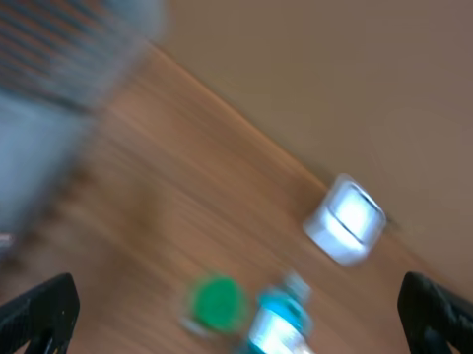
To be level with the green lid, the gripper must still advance 10.8 inches.
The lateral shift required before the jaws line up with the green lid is 1.3 inches to the left.
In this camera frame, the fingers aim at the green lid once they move down.
